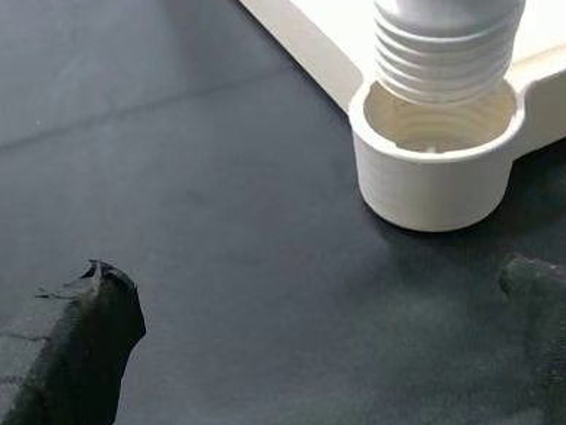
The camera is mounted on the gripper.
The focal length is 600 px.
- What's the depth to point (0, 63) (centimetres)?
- That's 34.5 centimetres.
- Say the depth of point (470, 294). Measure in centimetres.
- I'd say 17.8 centimetres.
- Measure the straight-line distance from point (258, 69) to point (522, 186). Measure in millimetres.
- It comes to 141 millimetres.
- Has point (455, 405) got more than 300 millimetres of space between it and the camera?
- no
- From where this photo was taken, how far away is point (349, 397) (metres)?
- Roughly 0.161 metres.
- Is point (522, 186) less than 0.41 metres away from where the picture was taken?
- yes
